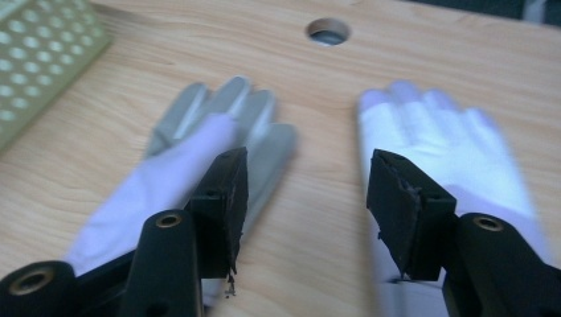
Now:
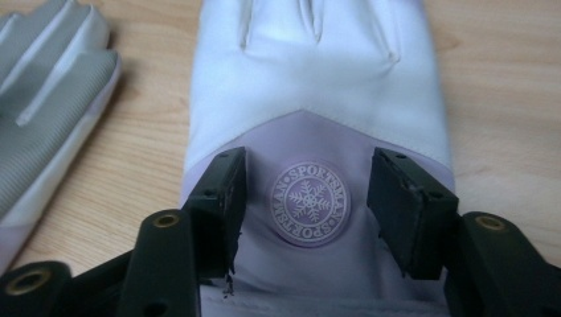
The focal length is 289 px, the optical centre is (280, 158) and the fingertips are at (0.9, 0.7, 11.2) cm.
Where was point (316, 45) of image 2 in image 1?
[452, 148]
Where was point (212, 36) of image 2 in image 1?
[380, 133]
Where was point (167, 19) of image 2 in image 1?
[313, 104]
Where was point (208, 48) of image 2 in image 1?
[377, 139]
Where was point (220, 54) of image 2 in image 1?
[391, 146]
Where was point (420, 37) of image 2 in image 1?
[502, 147]
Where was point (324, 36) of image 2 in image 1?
[456, 143]
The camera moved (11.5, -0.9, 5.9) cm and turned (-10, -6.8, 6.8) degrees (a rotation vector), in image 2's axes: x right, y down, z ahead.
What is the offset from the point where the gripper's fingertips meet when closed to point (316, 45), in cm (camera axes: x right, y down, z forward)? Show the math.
In image 1: (452, 148)
Lens distortion: small
With the camera's turn undone = (452, 148) rotated by (10, 6.8, -6.8) degrees = (502, 68)
Disparity in x = 502 - 316 = 186 px
Pixels from centre = 502 - 280 = 222 px
Depth = (focal length * move right - pixels from centre * move ahead) / disparity = (289 * 11.5 - 222 * 5.9) / 186 = (3323.5 - 1309.8) / 186 = 2013.7 / 186 = 10.8 cm
Right of the camera = (x - centre x) * depth / focal length = (316 - 280) * 10.8 / 289 = 1.3 cm
Down from the camera = (y - centre y) * depth / focal length = (45 - 158) * 10.8 / 289 = -4.2 cm
Offset = (right, down, depth) - fingertips = (1.3, -4.2, 10.8) - (0.9, 0.7, 11.2) = (0.4, -4.9, -0.4) cm
If I closed now, would that point be between the fingertips? no
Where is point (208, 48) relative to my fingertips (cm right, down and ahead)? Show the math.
In image 1: (377, 139)
Lens distortion: small
With the camera's turn undone = (377, 139) rotated by (10, 6.8, -6.8) degrees = (414, 70)
Disparity in x = 414 - 208 = 206 px
Pixels from centre = 414 - 280 = 134 px
Depth = (focal length * move right - pixels from centre * move ahead) / disparity = (289 * 11.5 - 134 * 5.9) / 206 = (3323.5 - 790.6) / 206 = 2532.9 / 206 = 12.3 cm
Right of the camera = (x - centre x) * depth / focal length = (208 - 280) * 12.3 / 289 = -3.1 cm
Down from the camera = (y - centre y) * depth / focal length = (48 - 158) * 12.3 / 289 = -4.7 cm
Offset = (right, down, depth) - fingertips = (-3.1, -4.7, 12.3) - (0.9, 0.7, 11.2) = (-4.0, -5.4, 1.1) cm
If I closed now, would that point be between the fingertips? no
